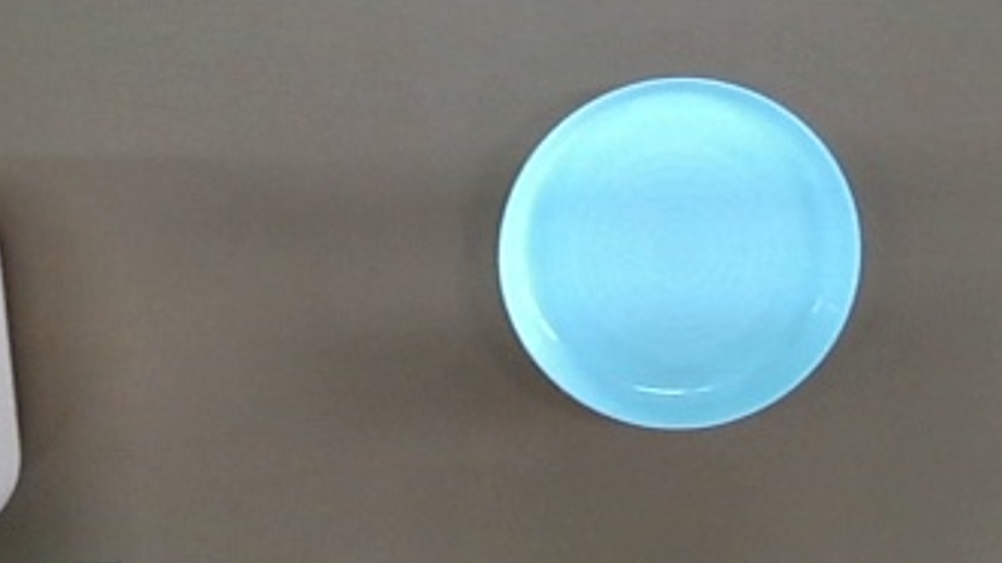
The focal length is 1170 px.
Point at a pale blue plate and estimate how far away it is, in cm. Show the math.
Pixel: (678, 227)
Edge pixels: (554, 380), (807, 126)
Apparent size = sqrt((807 - 554)^2 + (380 - 126)^2) = 359 px
True size ≈ 18.6 cm
Distance = focal length * true size / apparent size = 1170 * 18.6 / 359 = 60.6 cm
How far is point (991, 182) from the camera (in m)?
0.606
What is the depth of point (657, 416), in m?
0.616
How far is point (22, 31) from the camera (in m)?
0.595
